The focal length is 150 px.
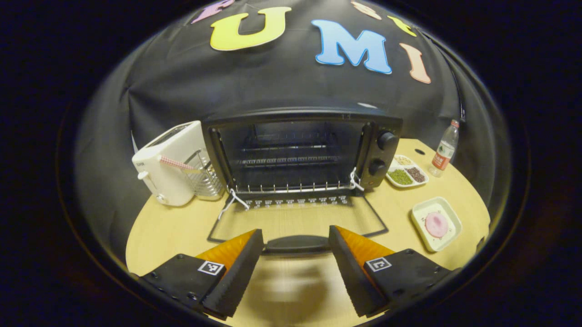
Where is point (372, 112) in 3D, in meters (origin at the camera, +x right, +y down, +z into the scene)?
(0.129, -0.098, 0.192)

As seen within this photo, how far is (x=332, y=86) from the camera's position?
1.424 feet

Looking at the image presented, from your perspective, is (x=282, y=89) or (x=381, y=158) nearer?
(x=381, y=158)

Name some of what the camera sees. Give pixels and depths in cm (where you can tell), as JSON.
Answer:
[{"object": "small square plate", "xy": [436, 224]}, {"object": "round wooden table", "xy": [173, 231]}, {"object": "black electric oven", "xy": [300, 150]}, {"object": "white toaster", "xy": [168, 164], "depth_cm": 21.4}, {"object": "door handle", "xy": [298, 244], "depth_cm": 20.7}, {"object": "wire basket", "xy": [203, 175]}]

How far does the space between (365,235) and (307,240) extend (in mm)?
107

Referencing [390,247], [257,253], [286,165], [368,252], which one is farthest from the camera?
[286,165]

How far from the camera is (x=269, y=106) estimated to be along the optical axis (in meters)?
0.23

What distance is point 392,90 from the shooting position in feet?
1.40

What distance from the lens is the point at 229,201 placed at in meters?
0.27

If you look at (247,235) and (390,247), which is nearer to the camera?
(247,235)

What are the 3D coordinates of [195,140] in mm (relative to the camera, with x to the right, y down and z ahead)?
(-256, -80, 323)

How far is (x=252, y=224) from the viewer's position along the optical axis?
25.1 centimetres

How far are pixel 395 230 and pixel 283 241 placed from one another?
220 millimetres

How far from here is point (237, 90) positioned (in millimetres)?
417

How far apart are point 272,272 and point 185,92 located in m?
0.67

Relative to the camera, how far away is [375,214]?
249 millimetres

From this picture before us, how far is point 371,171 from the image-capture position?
253 mm

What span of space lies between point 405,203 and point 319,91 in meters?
0.47
